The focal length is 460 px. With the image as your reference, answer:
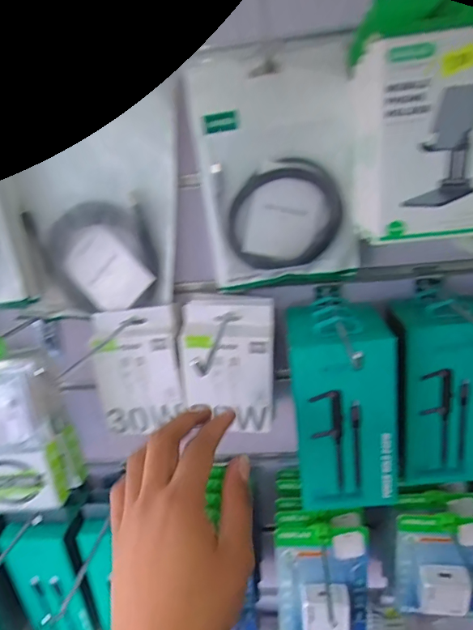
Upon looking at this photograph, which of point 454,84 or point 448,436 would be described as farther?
point 448,436

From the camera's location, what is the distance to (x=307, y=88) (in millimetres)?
365

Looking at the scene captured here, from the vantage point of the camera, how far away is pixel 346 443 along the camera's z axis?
1.250ft

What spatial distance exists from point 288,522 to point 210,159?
0.346m

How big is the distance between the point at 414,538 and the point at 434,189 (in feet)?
1.062

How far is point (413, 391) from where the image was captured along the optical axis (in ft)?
1.283

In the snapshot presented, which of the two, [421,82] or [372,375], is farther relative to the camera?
[372,375]

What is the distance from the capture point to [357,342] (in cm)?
35.2

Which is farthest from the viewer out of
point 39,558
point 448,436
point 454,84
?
point 39,558

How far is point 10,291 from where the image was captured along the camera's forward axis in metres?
0.429

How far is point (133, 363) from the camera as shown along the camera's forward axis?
430 mm

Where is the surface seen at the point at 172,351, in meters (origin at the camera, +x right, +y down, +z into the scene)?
(-0.058, 0.033, 0.422)

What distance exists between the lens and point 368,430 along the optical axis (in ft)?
1.233

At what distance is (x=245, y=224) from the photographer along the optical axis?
16.23 inches

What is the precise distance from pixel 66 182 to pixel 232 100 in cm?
16.3

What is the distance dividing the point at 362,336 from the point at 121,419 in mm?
245

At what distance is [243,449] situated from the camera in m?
0.532

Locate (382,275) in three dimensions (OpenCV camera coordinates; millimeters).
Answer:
(145, -39, 459)

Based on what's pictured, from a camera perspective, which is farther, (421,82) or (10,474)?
(10,474)

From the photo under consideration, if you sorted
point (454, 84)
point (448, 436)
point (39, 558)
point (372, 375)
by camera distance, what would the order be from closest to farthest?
point (454, 84) < point (372, 375) < point (448, 436) < point (39, 558)

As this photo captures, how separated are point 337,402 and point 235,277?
14.4 cm

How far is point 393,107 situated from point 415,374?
0.215 m

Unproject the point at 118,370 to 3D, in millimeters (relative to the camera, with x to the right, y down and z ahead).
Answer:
(-111, 52, 434)
